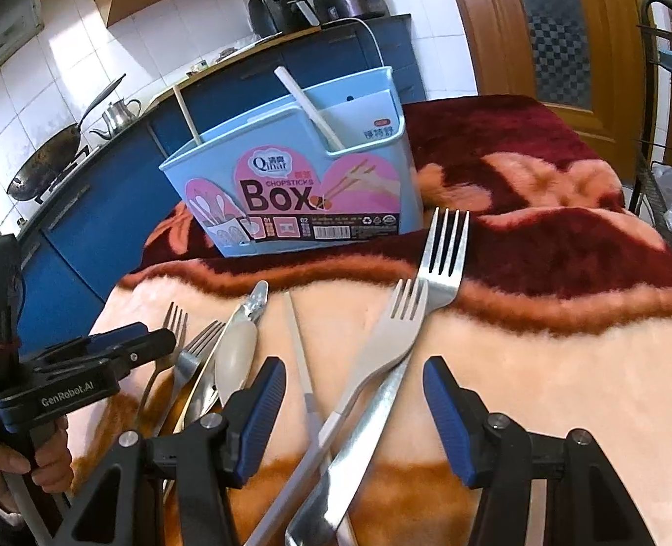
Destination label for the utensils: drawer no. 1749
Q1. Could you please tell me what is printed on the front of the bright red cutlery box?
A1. The cutlery box is actually light blue, and its label reads "Chopsticks Box".

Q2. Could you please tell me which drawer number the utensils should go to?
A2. The utensils should go to drawer no. 1749.

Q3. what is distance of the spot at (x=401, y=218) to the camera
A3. ~201 millimeters

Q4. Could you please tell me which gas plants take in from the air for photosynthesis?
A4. Carbon dioxide.

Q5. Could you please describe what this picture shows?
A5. Black gripper jaws are positioned over forks, spoons and sticks on a patterned fuzzy blanket, with a plastic utensil holder behind them and a kitchen in the background.

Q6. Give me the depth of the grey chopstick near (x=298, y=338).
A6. ~170 millimeters

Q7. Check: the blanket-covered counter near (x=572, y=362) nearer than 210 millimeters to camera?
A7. yes

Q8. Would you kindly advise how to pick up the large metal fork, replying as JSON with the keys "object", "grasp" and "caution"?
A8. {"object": "large metal fork", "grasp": "close the jaws around the middle of the handle", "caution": "avoid dragging along the pale fork that lies against it"}

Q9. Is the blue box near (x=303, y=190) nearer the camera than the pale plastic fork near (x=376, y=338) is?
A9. no

